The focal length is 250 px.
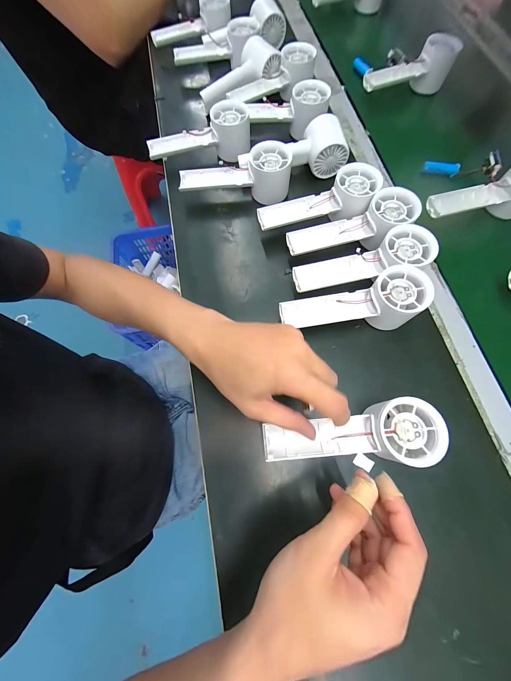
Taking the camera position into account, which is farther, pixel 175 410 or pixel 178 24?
pixel 178 24

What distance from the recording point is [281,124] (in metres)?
0.408

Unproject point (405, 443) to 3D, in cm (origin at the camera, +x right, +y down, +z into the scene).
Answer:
(13.3, 9.2, 22.3)

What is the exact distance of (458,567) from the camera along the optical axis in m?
0.236

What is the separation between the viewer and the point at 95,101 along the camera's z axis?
0.623 metres

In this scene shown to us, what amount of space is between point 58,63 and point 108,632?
1.239 m

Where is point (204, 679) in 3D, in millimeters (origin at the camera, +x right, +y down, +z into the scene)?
(-32, 215, 158)

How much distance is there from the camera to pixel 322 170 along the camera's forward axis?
0.372 meters

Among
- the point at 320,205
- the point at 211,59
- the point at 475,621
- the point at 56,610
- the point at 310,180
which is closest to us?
the point at 475,621

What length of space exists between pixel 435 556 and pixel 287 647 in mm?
188

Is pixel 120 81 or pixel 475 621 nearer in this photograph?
pixel 475 621

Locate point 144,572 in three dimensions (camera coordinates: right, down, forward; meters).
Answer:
(-0.270, 0.564, 0.609)

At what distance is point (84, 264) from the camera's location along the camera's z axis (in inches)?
11.13

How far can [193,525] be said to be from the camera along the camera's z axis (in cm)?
69.4

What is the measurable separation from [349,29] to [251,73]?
0.383 meters

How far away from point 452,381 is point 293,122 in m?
0.438

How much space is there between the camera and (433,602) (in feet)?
0.743

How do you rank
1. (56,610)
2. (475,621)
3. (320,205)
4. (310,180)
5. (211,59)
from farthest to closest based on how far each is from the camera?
(56,610)
(211,59)
(310,180)
(320,205)
(475,621)

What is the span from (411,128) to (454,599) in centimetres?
79.4

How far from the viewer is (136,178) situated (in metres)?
0.950

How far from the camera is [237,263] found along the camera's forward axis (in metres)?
0.339

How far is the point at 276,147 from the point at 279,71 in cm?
20.3

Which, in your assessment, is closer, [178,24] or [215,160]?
[215,160]
